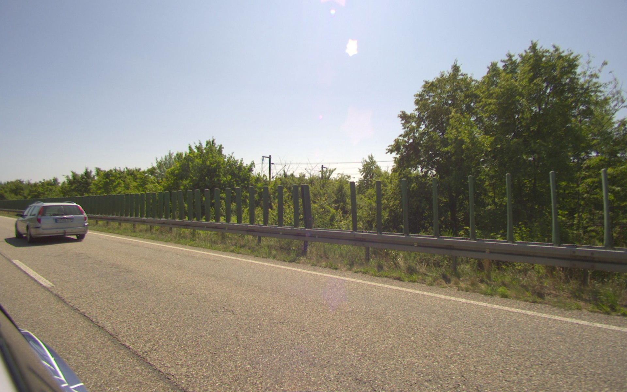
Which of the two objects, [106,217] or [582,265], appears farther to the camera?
[106,217]

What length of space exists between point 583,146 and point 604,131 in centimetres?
59

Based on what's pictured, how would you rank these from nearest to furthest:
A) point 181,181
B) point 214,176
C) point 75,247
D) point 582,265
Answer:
1. point 582,265
2. point 75,247
3. point 214,176
4. point 181,181

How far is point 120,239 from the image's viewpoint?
13.1m

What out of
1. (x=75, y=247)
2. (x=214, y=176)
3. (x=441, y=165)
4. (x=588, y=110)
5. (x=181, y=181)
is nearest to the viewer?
(x=588, y=110)

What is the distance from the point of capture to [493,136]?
38.7ft

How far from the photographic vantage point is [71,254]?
942 cm

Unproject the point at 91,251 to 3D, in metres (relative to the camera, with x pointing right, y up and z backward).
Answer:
(-6.56, -1.67, -9.83)

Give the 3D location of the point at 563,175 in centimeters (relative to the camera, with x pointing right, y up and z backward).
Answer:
(797, 59, -1019)

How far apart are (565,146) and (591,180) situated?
361cm

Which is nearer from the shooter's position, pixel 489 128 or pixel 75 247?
pixel 75 247

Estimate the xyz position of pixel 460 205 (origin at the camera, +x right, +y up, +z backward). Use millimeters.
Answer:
(6676, -455, -14286)

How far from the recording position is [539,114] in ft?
37.2

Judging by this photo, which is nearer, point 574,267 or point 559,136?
point 574,267

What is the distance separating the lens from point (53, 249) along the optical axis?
1039cm

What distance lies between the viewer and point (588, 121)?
33.9 feet

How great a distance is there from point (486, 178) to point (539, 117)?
2.75 m

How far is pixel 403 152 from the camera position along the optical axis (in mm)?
13389

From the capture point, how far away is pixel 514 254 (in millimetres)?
5532

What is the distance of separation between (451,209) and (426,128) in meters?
3.57

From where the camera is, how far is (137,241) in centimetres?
1228

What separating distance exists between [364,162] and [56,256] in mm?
21088

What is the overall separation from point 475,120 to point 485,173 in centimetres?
297
